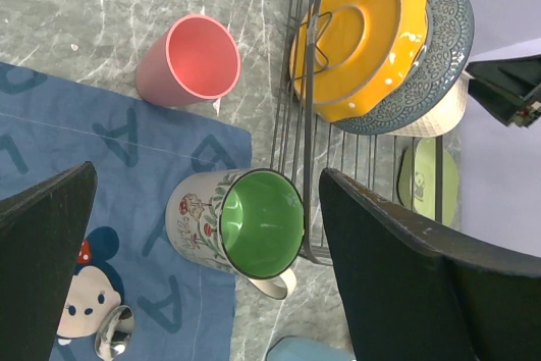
The estimated depth of the green-lined mug located at [235, 221] from the camera is 45.7 centimeters.
The forward distance from the fingertips along the tool axis to the pink cup located at [193, 65] is 23.6 centimeters.
Taken left-right from the claw, the green-lined mug located at [235, 221] is located 2.1 centimeters to the right.
